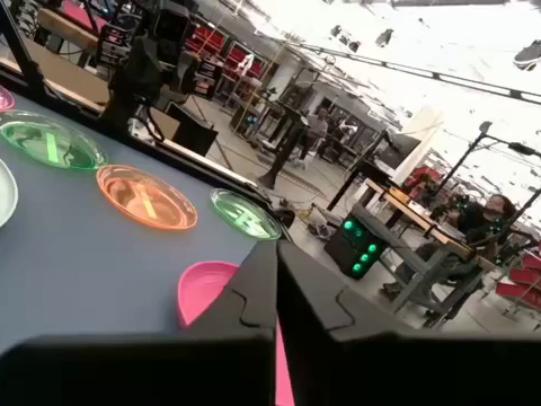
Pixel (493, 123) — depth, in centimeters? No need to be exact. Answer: 437 cm
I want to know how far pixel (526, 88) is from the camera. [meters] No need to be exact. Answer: 3.96 m
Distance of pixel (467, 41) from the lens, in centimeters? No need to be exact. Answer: 413 cm
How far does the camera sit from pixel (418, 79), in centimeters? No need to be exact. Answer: 499 cm
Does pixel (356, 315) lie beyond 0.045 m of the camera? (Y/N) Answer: Y
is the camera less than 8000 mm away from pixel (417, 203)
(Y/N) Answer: Y
